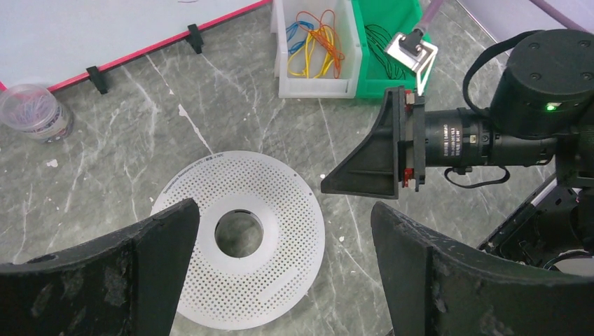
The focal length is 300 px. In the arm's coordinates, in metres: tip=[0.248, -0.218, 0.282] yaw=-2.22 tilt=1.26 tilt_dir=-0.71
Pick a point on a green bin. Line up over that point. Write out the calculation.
Green bin: at (371, 87)
Going straight down, the gripper lands at: (257, 250)
Gap right in the image: about 0.164 m
Gap up in the image: about 0.254 m
Image right, in the arm's axes = (cos(yaw), sin(yaw)) = (cos(-2.22), sin(-2.22)) = (-0.605, -0.797)
Image up, in the arm's axes = (-sin(yaw), cos(yaw)) = (0.797, -0.605)
Move = gap right * image right + gap up * image up = 0.164 * (-0.605, -0.797) + 0.254 * (0.797, -0.605) = (0.103, -0.284) m
Target = tip + move = (0.248, -0.218) + (0.103, -0.284) = (0.351, -0.502) m
Distance to move = sqrt(0.103^2 + (-0.284)^2) = 0.302 m
Lined up to begin with (within 0.02 m)? 0.302 >= 0.02, so no
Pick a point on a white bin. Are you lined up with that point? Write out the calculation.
White bin: at (315, 87)
Going straight down, the gripper lands at: (257, 250)
Gap right in the image: about 0.074 m
Gap up in the image: about 0.243 m
Image right, in the arm's axes = (cos(yaw), sin(yaw)) = (cos(-2.22), sin(-2.22)) = (-0.605, -0.797)
Image up, in the arm's axes = (-sin(yaw), cos(yaw)) = (0.797, -0.605)
Move = gap right * image right + gap up * image up = 0.074 * (-0.605, -0.797) + 0.243 * (0.797, -0.605) = (0.149, -0.206) m
Target = tip + move = (0.248, -0.218) + (0.149, -0.206) = (0.397, -0.424) m
Distance to move = sqrt(0.149^2 + (-0.206)^2) = 0.254 m
Lined up (within 0.02 m)? 0.254 >= 0.02, so no
